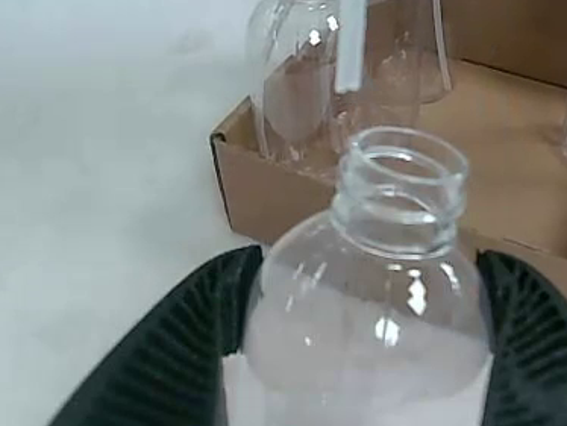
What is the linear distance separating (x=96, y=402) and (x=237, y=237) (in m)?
0.19

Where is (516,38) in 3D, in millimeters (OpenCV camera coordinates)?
(111, -84, 313)

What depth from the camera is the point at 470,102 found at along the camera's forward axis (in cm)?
31.6

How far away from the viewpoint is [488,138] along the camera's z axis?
29.8cm

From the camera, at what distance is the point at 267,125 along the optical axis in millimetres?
228

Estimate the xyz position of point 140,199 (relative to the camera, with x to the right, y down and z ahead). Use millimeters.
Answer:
(-59, -6, 295)

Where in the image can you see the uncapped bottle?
(367, 322)

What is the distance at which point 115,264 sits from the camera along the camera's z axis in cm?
27.3

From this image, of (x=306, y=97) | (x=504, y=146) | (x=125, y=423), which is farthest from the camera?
(x=504, y=146)

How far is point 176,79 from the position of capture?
351 millimetres

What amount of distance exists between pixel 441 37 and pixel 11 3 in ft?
0.83

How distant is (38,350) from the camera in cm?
25.0

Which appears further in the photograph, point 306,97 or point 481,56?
point 481,56

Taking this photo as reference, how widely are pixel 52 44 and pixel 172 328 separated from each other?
0.31 m

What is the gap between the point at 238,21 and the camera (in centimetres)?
38.3

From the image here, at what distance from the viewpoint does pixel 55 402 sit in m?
0.24

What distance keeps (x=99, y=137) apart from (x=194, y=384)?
248 mm

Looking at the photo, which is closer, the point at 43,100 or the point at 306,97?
the point at 306,97
